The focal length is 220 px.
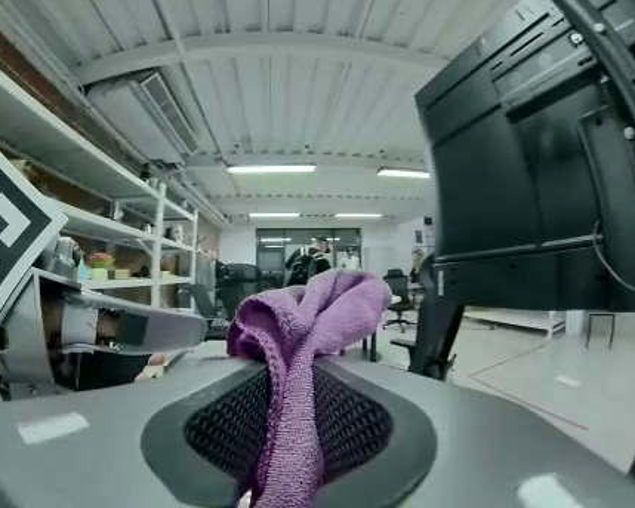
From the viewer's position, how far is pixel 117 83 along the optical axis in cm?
112.9

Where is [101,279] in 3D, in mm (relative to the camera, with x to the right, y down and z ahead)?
(-1434, 191, 1111)

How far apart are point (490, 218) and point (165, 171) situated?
3335mm

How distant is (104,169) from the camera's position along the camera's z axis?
3.712ft

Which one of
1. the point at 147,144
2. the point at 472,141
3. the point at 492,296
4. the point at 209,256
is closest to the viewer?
the point at 492,296

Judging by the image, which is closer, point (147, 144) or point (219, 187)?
point (147, 144)

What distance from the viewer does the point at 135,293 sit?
2.271m

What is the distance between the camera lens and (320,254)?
252.5 cm

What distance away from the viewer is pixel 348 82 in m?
1.820

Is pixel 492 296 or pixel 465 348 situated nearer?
pixel 492 296

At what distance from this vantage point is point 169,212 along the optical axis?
7.655 feet

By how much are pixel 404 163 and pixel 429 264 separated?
3.119 meters

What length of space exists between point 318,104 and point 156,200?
1.977 metres

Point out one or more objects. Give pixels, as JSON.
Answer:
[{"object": "cloth", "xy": [298, 388]}, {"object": "screen", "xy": [530, 168]}]

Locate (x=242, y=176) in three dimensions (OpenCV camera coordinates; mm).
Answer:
(-1338, -1380, 3725)

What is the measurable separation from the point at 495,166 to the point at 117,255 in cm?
291.0

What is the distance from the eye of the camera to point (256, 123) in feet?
7.717

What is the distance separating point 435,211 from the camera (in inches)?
23.62
